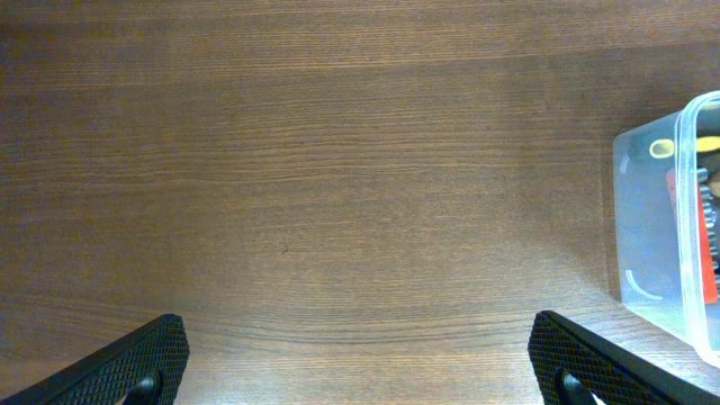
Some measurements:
If the hand keeps moving straight where it points, how far until the fingertips are level with the container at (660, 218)?
[1] 67 millimetres
[2] 111 millimetres
[3] 185 millimetres
3
Tell me which way, left or right, the TCP should go for the container.
[1] left
[2] right
2
